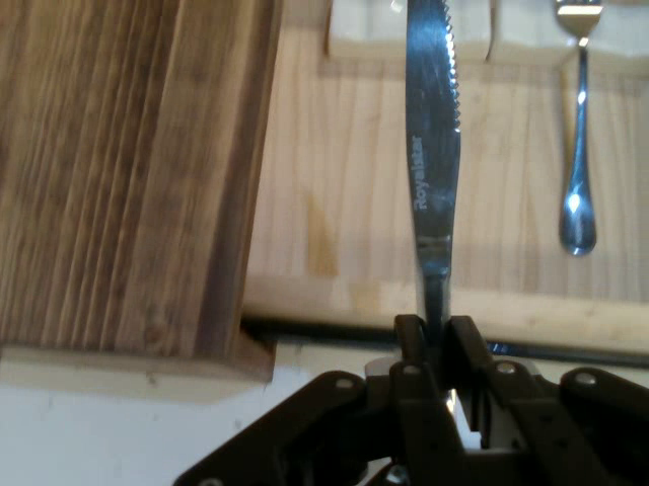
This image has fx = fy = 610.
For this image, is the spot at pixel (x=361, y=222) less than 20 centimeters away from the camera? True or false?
false
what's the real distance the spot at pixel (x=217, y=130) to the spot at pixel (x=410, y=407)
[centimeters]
20.3 centimeters
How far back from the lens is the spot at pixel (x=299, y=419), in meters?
0.119 meters
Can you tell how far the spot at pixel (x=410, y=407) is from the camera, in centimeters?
11.4 centimeters
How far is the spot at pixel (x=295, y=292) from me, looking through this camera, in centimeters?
29.1 centimeters
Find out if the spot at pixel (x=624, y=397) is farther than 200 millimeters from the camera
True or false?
false
